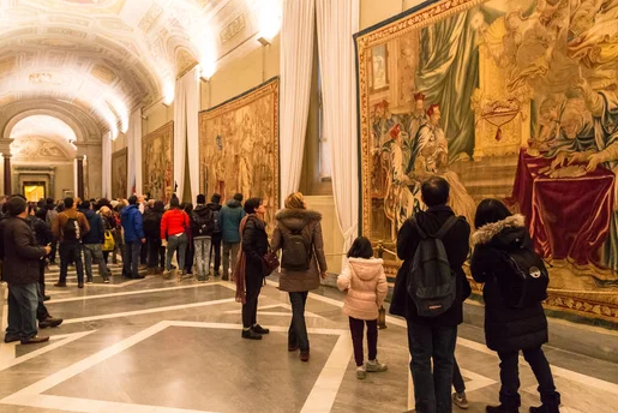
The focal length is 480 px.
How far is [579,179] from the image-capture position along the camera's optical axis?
5109 millimetres

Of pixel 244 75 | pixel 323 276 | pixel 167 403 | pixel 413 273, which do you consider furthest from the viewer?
pixel 244 75

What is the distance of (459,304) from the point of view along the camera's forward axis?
10.7 ft

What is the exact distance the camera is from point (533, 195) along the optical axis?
5.51 meters

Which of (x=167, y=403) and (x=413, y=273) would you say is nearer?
(x=413, y=273)

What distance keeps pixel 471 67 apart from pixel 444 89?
1.56 feet

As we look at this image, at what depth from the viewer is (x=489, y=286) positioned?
340cm

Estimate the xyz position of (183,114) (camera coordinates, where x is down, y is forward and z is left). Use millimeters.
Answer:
(-3109, 16210, 4274)

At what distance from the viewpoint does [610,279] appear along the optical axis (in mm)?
4912

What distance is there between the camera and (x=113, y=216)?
11889 mm

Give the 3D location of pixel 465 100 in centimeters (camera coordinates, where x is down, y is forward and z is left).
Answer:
(-138, 634, -202)

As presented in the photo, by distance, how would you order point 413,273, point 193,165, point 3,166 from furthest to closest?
point 3,166 > point 193,165 > point 413,273

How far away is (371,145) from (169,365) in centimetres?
480

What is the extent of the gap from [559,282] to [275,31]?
8195 millimetres

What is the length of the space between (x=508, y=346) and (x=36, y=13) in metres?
17.6

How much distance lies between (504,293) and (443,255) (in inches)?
22.9

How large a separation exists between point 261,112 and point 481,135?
644 centimetres

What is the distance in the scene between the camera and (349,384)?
4.19m

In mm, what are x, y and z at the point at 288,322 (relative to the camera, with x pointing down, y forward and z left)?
(1551, 6428, 275)

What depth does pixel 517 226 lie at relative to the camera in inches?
129

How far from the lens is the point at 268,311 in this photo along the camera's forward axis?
7.08 m

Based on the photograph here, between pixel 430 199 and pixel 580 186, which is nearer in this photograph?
pixel 430 199

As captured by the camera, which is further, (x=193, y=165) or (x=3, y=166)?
(x=3, y=166)
